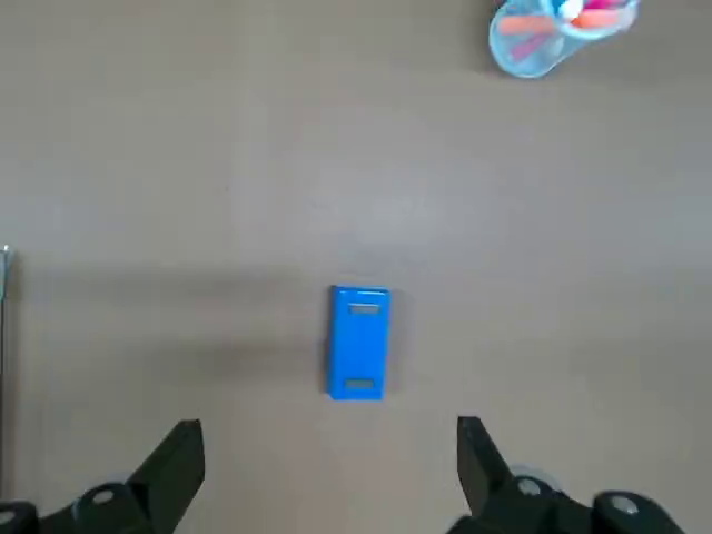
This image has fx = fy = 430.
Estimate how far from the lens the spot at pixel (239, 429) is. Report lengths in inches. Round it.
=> Approx. 17 inches
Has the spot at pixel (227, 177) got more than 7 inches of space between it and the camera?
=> Yes
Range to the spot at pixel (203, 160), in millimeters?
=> Approx. 415 millimeters
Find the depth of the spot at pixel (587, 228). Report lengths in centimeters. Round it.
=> Approx. 46 centimeters
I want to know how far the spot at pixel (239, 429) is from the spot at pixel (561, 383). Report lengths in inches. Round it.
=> Approx. 14 inches
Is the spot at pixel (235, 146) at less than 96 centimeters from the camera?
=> Yes
